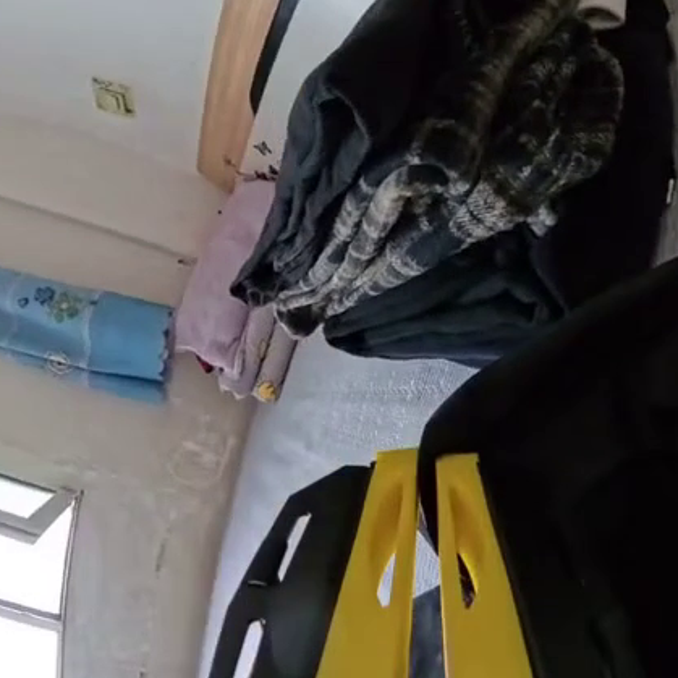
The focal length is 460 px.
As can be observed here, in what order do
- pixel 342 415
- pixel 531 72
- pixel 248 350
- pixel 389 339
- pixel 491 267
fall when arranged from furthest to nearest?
pixel 248 350
pixel 342 415
pixel 389 339
pixel 491 267
pixel 531 72

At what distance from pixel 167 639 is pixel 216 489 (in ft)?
2.348

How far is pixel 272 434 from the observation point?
1312mm

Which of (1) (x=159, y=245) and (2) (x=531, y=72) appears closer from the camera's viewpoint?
(2) (x=531, y=72)

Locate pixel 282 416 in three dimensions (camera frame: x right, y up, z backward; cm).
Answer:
(-16.1, -21.0, -126.6)

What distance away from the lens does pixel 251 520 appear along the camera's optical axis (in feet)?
4.115

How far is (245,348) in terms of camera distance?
4.568 feet

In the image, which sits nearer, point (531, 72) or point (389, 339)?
point (531, 72)

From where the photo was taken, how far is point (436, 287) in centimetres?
35.1

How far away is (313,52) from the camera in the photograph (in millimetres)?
995

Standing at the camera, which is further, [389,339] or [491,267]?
[389,339]

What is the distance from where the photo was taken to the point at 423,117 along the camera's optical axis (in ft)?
0.760

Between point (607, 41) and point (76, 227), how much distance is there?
184.7 centimetres

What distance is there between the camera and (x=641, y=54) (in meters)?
0.307

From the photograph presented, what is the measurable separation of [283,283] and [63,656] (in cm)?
203.3

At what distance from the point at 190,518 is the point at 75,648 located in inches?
31.77

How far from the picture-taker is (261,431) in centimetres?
150.9

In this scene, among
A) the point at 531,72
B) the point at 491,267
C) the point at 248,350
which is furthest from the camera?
the point at 248,350

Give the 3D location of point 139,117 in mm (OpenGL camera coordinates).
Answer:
(-722, 796, -1504)

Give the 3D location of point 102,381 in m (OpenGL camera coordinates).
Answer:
(-0.895, -0.121, -1.635)

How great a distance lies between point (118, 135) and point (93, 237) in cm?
39.7

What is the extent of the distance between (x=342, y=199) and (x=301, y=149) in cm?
5.0

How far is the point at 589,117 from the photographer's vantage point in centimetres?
25.4
